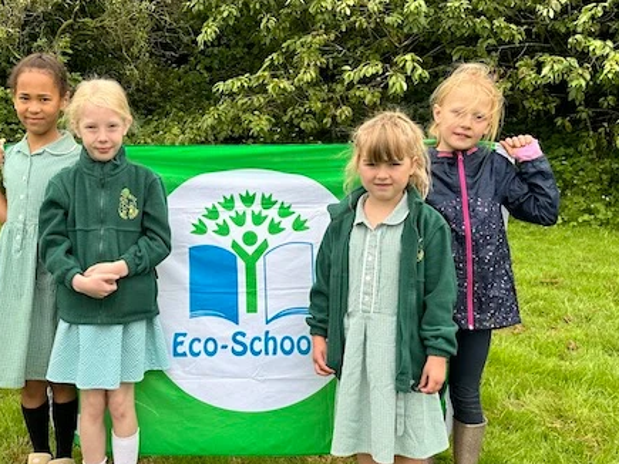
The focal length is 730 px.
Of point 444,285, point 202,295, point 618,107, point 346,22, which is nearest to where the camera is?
point 444,285

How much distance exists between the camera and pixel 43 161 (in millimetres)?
2709

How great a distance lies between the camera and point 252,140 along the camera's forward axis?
1045 cm

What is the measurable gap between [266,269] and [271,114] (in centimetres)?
760

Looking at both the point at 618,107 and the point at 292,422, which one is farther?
the point at 618,107

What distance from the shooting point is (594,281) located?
6.67 meters

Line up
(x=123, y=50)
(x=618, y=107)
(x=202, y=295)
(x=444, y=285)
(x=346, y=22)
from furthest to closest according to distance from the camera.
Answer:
(x=123, y=50) > (x=618, y=107) > (x=346, y=22) > (x=202, y=295) > (x=444, y=285)

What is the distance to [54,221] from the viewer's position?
251cm

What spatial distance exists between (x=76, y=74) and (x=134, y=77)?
4.03 feet

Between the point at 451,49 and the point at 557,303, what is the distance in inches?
212

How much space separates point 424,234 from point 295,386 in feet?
3.18

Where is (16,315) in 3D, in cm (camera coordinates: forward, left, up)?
(264, 109, -31)

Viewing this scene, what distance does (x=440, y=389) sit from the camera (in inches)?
101

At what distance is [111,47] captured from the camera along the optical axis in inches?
508

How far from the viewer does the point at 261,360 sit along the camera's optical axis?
3.03 m

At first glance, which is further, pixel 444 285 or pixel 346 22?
pixel 346 22

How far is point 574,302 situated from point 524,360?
1.64 m

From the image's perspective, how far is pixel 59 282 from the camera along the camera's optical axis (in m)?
2.52

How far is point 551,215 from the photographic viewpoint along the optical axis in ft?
9.06

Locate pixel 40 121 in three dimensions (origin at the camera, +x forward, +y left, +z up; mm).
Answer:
(2701, 1025, 420)

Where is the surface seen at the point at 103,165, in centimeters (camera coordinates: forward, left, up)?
(258, 74, 24)

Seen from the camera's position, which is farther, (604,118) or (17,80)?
(604,118)

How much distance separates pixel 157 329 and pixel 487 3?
749cm
